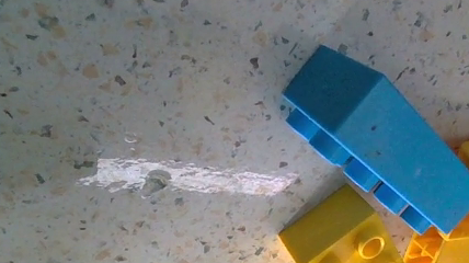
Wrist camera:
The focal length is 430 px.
<question>If the fingers spread to 5 centimeters, is the blue lego located at (350,111) too wide for them?</question>
<answer>No.</answer>
<question>If the robot picked up the blue lego located at (350,111), which way would it have to carry it in the image to reach the yellow lego located at (341,247), down or up?</question>
<answer>down</answer>
<question>Which way must the blue lego located at (350,111) move to be centred horizontally in the photo, right or left?</question>
<answer>left</answer>
<question>Which way, right or left, should the yellow lego located at (341,247) be shifted to be centred horizontally in the image?</question>
<answer>left</answer>
